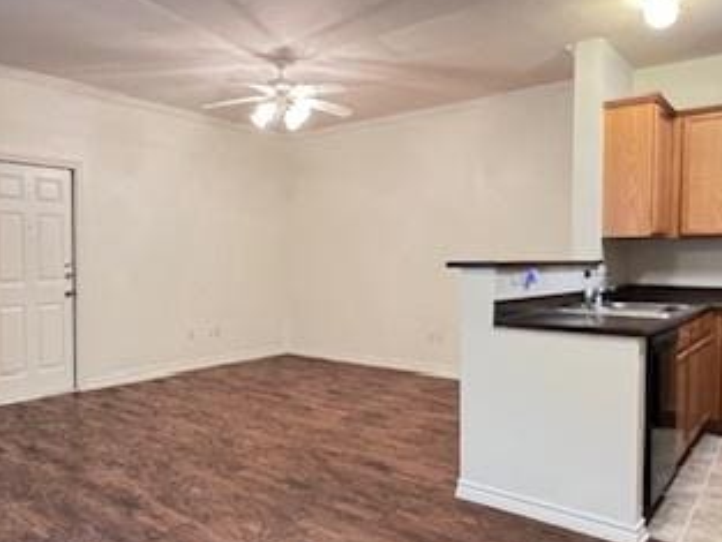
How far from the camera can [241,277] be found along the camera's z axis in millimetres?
7130

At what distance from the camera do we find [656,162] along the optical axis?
453 cm

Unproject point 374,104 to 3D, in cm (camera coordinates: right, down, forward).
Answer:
(10, -167, 629)

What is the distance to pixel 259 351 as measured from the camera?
7.33 m

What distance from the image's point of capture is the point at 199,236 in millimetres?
6619

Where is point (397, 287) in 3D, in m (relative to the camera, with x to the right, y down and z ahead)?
(0.35, 0.18, 6.79)

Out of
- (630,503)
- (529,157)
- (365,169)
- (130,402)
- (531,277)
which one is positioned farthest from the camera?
(365,169)

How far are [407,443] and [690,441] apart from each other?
5.62 feet

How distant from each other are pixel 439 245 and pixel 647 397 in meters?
3.70

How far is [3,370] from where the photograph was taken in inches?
189

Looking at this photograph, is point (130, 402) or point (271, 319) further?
point (271, 319)

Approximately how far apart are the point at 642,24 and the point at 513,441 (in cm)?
285

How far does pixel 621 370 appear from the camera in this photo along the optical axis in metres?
2.91

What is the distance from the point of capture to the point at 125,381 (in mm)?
5755

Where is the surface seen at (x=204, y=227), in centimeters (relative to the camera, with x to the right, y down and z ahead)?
(-178, -48, 667)

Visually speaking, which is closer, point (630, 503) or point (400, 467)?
point (630, 503)

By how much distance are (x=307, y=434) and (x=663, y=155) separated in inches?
125

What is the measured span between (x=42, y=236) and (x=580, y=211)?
440 centimetres

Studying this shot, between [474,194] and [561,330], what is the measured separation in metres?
3.37

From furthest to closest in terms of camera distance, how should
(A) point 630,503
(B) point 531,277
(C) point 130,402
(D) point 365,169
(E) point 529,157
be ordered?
(D) point 365,169 → (E) point 529,157 → (C) point 130,402 → (B) point 531,277 → (A) point 630,503

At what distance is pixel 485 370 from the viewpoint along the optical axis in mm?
3295

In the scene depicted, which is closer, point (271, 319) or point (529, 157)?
point (529, 157)

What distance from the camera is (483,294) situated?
331cm
